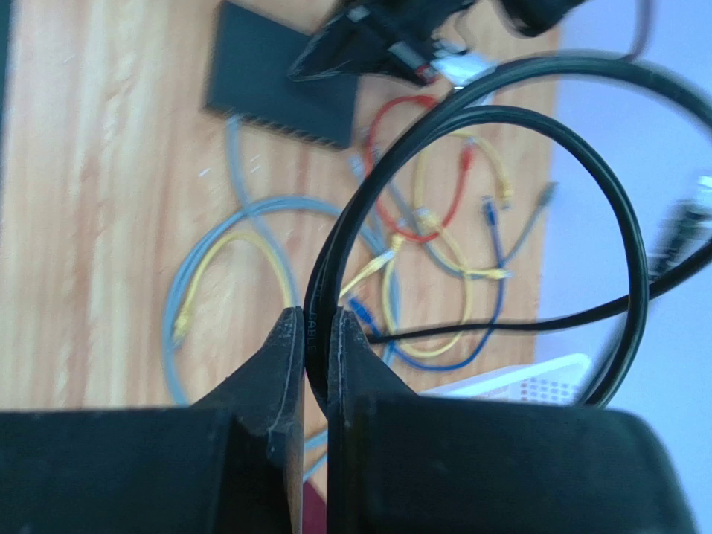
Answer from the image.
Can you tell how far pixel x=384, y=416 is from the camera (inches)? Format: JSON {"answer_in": 1.3}
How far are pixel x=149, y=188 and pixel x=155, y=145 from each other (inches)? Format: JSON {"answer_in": 1.5}
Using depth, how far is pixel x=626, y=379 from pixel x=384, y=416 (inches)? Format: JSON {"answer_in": 28.9}
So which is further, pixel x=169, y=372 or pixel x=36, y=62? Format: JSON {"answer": "pixel x=169, y=372"}
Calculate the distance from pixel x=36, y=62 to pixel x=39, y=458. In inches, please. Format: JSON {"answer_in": 17.0}
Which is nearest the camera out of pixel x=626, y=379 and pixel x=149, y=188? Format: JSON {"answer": "pixel x=149, y=188"}
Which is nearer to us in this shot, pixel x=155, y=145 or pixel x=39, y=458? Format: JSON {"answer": "pixel x=39, y=458"}
